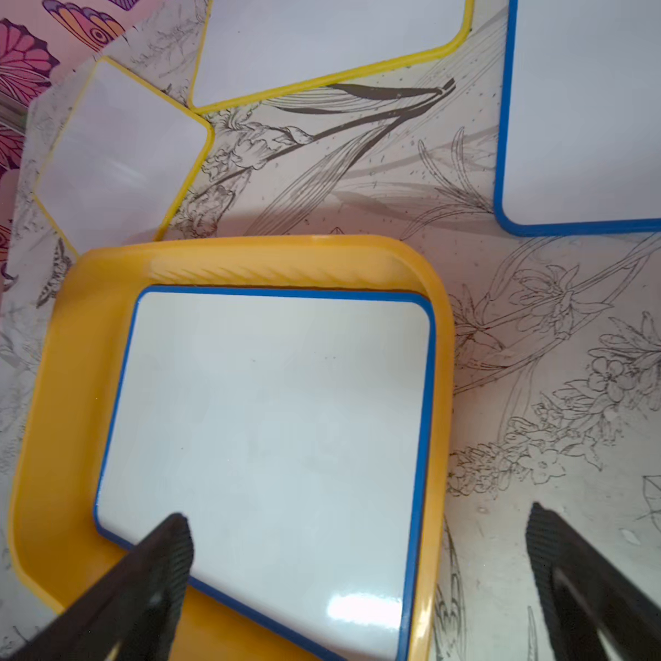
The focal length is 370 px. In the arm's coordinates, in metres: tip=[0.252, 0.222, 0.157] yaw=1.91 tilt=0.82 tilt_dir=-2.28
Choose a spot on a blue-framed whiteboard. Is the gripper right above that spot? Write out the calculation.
Blue-framed whiteboard: at (215, 450)
Going straight down, the gripper lands at: (447, 486)
Offset right in the picture ≈ -0.202 m
Offset up in the picture ≈ 0.001 m
Picture right, in the arm's axes = (cos(yaw), sin(yaw)) = (cos(1.91), sin(1.91)) = (-0.333, 0.943)
Picture up, in the arm's axes = (-sin(yaw), cos(yaw)) = (-0.943, -0.333)
Move = offset right * picture right + offset up * picture up = -0.202 * (-0.333, 0.943) + 0.001 * (-0.943, -0.333) = (0.066, -0.191) m
Target = tip + move = (0.252, 0.222) + (0.066, -0.191) = (0.318, 0.031) m
Distance to move = sqrt(0.066^2 + (-0.191)^2) = 0.202 m
Lined up (within 0.02 m)? 0.202 >= 0.02, so no
